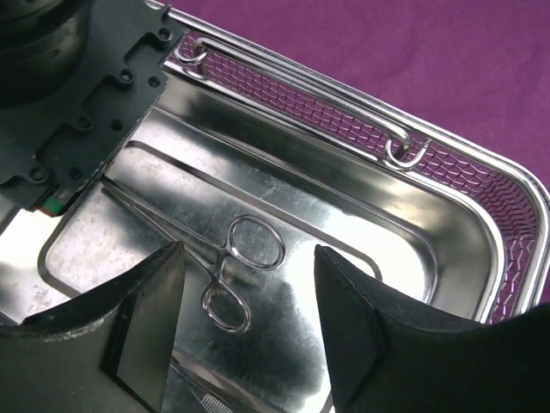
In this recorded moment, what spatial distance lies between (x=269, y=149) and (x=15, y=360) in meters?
0.18

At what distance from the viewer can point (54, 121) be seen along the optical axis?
104 mm

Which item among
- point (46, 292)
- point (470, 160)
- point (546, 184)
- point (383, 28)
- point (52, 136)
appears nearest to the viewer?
point (52, 136)

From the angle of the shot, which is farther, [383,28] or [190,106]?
[383,28]

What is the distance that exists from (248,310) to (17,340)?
0.523ft

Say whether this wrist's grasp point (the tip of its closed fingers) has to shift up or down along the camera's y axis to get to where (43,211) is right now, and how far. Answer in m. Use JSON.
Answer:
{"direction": "up", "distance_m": 0.017}

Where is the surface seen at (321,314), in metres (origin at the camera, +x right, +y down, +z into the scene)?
(0.016, 0.038, 0.133)

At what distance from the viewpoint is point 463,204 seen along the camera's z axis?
16.9 centimetres

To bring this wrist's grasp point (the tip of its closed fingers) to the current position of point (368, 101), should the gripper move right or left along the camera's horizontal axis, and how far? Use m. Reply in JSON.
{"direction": "right", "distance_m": 0.052}

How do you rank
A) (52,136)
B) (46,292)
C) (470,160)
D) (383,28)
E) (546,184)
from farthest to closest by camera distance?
(383,28) → (546,184) → (46,292) → (470,160) → (52,136)

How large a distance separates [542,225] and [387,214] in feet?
0.24

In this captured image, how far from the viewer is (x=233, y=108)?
19.1 centimetres

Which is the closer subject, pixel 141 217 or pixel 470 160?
pixel 470 160

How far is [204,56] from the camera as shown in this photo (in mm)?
176

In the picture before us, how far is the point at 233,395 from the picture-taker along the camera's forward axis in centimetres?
18.3

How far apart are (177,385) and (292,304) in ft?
0.23

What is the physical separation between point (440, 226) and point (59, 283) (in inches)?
7.97

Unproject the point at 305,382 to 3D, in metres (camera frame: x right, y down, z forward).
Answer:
(0.015, 0.088, 0.187)

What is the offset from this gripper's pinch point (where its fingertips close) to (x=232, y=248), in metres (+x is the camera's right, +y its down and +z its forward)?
(-0.013, 0.004, 0.056)

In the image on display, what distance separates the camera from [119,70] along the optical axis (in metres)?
0.11

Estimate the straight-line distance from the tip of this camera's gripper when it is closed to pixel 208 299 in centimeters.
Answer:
6.2

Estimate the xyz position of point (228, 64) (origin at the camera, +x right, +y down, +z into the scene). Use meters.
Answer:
(-0.023, -0.069, 0.179)

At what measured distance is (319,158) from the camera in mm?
196

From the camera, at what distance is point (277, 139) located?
0.650 ft

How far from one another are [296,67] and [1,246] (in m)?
0.19

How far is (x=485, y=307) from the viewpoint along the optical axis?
15.2 cm

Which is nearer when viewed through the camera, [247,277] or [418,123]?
[418,123]
